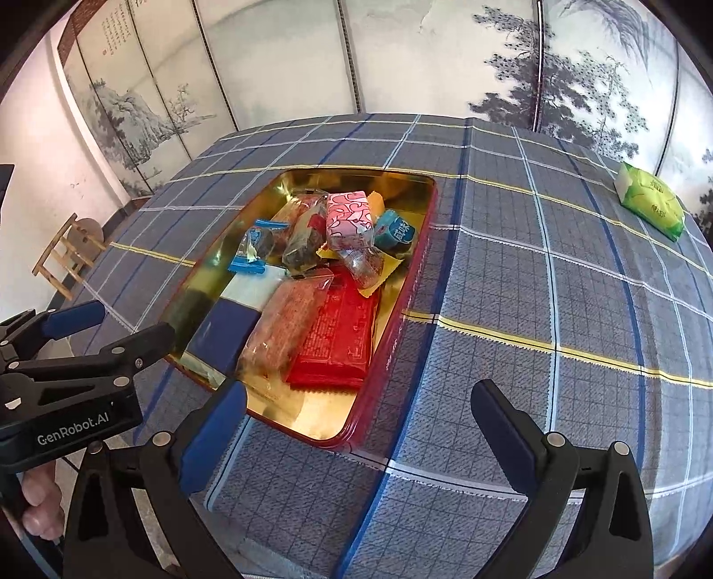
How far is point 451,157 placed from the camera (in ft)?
1.14

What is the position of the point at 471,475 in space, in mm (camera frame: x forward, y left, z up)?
(135, -71, -108)

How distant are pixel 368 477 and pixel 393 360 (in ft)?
0.27

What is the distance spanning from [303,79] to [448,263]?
78.0 cm

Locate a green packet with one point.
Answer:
(651, 201)

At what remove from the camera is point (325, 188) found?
0.29 metres

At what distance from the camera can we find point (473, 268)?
22.7 centimetres

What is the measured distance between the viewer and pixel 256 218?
10.48 inches

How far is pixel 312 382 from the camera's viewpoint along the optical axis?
7.05 inches

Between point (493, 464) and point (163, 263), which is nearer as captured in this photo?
point (493, 464)

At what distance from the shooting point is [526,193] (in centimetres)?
28.1

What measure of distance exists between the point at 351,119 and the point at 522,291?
1.724 ft

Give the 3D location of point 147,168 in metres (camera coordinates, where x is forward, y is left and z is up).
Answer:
(1.150, 1.276, 0.815)

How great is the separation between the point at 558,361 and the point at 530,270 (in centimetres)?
9.0

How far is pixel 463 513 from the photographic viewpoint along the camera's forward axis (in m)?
0.12

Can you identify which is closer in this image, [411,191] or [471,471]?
[471,471]

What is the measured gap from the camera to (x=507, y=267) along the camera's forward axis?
22.1cm

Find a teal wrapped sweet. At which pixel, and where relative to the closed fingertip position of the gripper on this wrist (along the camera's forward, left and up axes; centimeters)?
[395,232], offset (8.8, -2.9, 9.3)

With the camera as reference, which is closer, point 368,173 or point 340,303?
point 340,303
